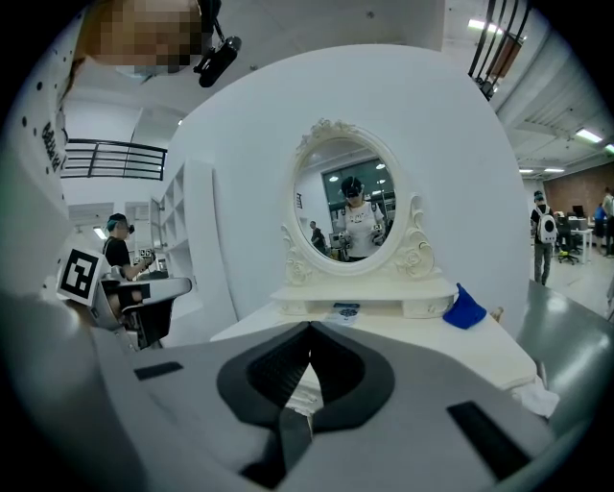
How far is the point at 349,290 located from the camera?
54.9 cm

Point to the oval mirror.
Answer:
(347,203)

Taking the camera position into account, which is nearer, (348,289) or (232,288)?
(348,289)

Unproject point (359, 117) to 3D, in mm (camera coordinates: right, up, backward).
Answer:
(229, 592, -504)

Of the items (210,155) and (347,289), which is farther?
(210,155)

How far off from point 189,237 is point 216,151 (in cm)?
81.3

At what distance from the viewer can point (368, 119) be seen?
488 mm

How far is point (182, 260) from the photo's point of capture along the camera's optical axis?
4.289 ft

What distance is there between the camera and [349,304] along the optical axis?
61.3 centimetres

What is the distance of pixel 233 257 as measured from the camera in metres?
1.007

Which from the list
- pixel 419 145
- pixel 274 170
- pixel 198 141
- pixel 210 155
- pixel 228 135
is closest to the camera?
pixel 419 145

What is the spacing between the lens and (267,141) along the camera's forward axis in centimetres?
75.2

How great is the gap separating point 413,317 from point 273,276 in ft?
2.328

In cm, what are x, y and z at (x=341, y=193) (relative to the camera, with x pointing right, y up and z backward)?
(14.4, 24.4, -61.1)

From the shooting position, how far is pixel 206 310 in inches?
35.54

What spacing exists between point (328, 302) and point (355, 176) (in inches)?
22.40

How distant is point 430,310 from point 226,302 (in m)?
1.291

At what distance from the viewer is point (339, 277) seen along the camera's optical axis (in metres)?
0.618
